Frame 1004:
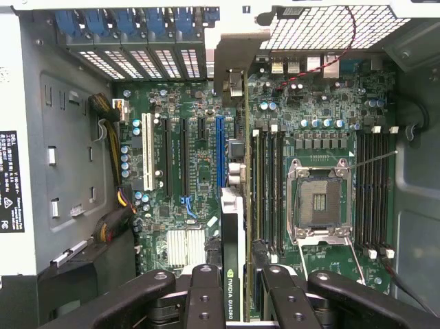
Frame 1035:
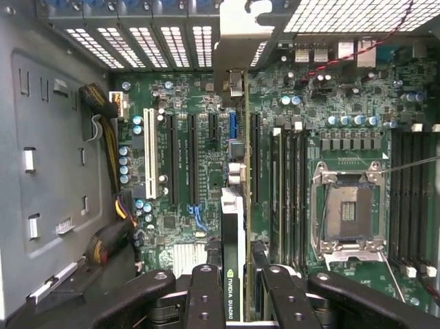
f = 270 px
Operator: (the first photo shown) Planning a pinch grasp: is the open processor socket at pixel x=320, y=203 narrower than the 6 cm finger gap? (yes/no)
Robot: No
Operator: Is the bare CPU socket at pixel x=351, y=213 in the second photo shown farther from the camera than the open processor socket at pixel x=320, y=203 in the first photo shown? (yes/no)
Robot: No
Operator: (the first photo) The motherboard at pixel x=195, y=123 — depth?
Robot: Roughly 31.2 cm
